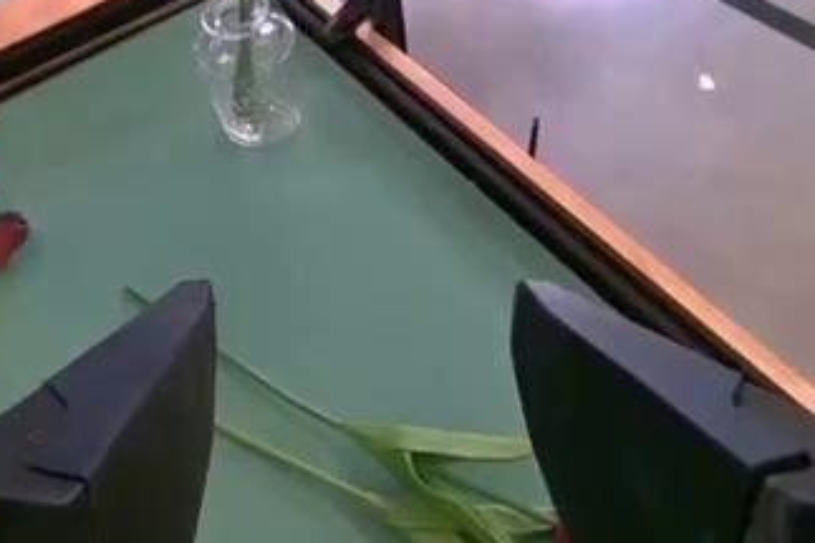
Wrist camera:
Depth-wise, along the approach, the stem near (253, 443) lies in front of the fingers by 27.0 centimetres.
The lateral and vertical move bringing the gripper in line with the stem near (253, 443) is 4.0 centimetres to the left and 23.7 centimetres down.
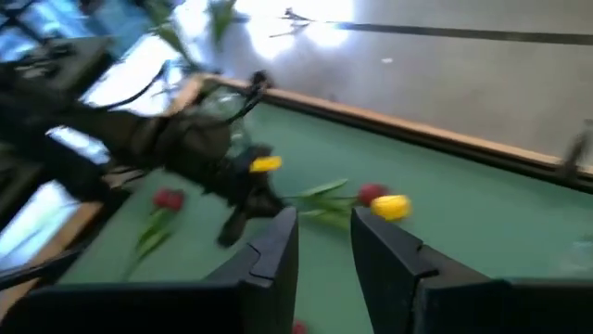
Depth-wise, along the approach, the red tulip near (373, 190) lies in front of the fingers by 31.9 centimetres.
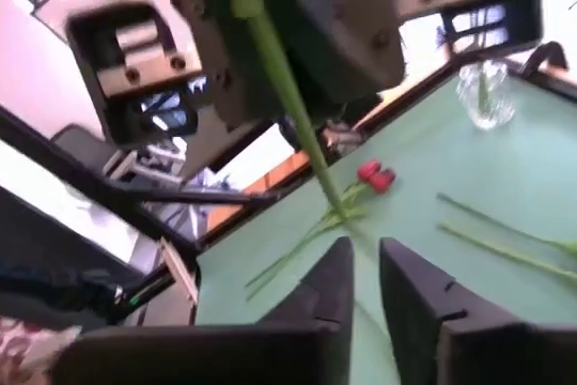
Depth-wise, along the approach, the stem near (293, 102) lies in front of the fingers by 2.8 centimetres.
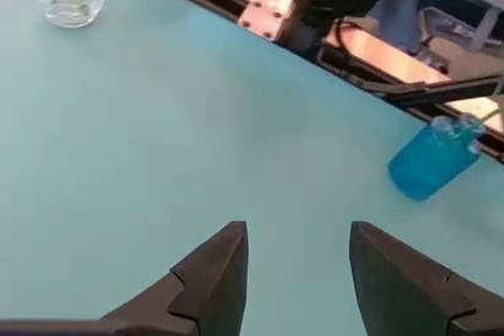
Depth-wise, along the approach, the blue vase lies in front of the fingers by 31.1 centimetres.
